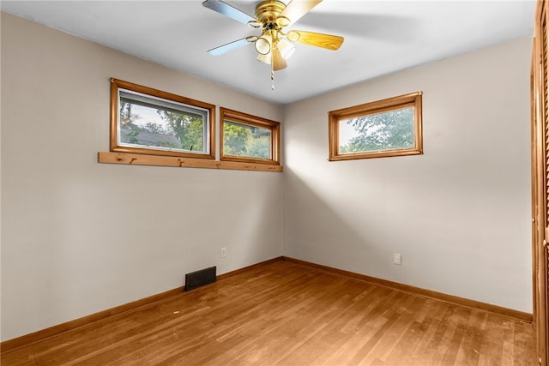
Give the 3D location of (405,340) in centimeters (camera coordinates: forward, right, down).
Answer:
(203, 101, 121)

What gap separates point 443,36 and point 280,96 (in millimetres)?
2075

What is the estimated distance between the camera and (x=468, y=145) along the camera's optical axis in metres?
2.59

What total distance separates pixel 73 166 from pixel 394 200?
323 centimetres

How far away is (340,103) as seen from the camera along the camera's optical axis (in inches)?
141

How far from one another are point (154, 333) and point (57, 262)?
976 millimetres

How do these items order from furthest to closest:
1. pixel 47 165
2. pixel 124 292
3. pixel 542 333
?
1. pixel 124 292
2. pixel 47 165
3. pixel 542 333

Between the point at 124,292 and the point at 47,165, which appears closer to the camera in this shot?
the point at 47,165

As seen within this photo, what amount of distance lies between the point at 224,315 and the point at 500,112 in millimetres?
3147

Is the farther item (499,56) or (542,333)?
(499,56)

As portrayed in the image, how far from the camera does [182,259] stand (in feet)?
9.74

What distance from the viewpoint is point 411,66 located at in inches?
114

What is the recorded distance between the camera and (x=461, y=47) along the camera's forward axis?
249 centimetres

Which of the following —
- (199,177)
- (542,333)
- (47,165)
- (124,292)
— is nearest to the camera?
(542,333)

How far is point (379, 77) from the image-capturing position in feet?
10.5

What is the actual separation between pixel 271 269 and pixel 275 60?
2756 mm

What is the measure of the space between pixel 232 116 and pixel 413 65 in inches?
88.1

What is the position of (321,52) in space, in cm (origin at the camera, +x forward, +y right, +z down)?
(258, 46, -127)

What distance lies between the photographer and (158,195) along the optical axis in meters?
2.78

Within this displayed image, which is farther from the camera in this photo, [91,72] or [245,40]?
[91,72]

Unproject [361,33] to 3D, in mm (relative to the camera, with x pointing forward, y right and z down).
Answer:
(2256, 744, -1282)

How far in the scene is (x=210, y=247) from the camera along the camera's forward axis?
3.25 m

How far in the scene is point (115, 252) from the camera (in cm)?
247
